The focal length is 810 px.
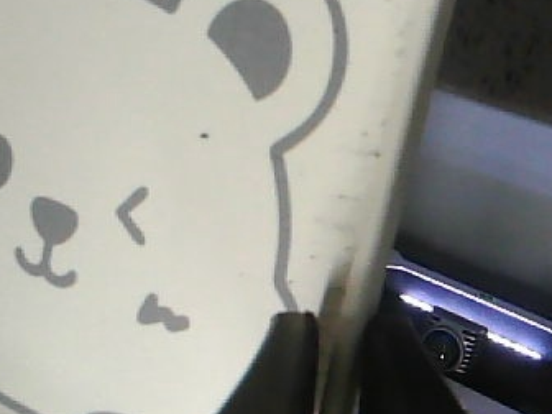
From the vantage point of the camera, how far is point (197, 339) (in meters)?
0.142

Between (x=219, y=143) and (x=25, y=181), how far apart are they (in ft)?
0.143

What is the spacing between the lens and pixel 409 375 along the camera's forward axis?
96mm

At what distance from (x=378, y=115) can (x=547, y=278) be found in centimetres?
97.9

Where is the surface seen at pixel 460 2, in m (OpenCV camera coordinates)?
(0.044, -0.049, 0.191)

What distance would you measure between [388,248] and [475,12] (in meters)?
0.092

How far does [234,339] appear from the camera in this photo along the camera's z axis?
139 millimetres

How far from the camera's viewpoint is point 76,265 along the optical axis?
0.154m

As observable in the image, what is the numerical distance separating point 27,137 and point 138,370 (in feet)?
0.159

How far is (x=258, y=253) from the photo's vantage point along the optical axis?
13.5 cm

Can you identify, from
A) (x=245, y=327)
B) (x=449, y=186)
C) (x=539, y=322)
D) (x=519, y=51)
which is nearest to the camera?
(x=245, y=327)

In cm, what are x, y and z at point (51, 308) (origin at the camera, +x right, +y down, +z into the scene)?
(-4.2, 1.9, 15.8)

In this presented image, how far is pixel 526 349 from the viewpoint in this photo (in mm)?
934

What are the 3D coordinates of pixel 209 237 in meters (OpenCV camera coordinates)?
(-0.011, 0.005, 0.139)

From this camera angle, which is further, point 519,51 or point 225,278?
point 519,51

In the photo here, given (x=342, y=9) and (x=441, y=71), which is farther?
(x=441, y=71)

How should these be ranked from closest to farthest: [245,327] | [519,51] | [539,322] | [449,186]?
[245,327], [519,51], [539,322], [449,186]

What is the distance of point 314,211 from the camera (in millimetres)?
129

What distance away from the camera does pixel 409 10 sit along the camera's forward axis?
0.118 m

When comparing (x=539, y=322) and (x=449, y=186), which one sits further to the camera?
(x=449, y=186)

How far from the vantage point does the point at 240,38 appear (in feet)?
0.436

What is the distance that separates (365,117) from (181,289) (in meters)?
0.045
